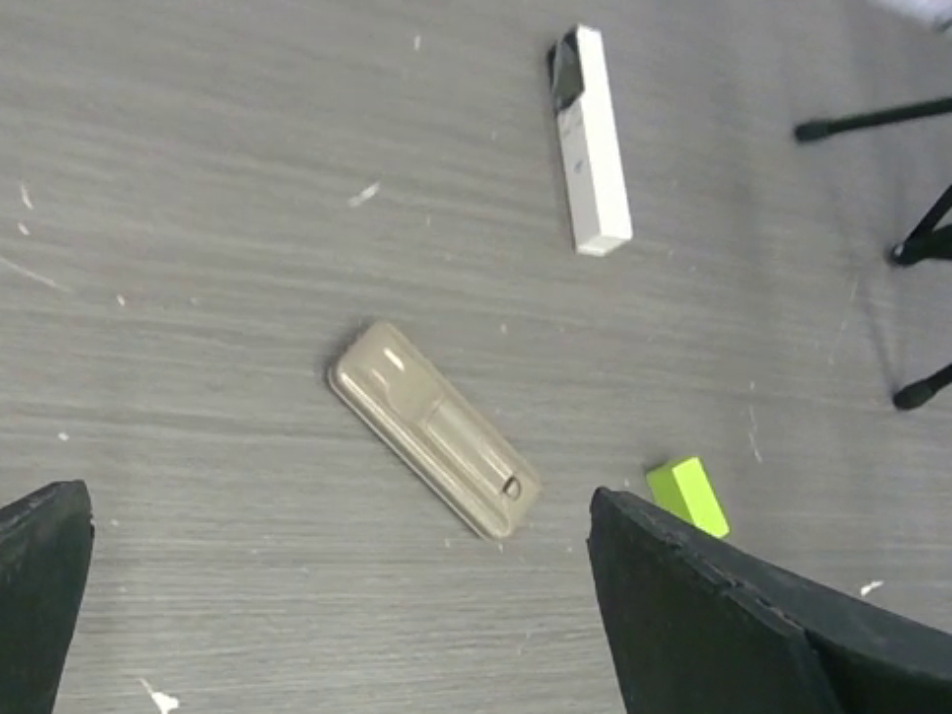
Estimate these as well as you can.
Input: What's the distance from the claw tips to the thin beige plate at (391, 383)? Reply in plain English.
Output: Straight-line range from the fingertips to the thin beige plate at (391, 383): 0.300 m.
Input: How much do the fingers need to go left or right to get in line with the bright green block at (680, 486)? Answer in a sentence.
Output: I need to move sideways to line up with the bright green block at (680, 486), and the move is 0.202 m to the right.
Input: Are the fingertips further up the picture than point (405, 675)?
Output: Yes.
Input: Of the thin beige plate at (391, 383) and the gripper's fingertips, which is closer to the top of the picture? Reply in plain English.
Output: The thin beige plate at (391, 383) is closer to the top edge than the gripper's fingertips.
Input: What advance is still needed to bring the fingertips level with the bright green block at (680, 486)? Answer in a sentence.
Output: The remaining forward travel before the fingers are even with the bright green block at (680, 486) is 0.205 m.
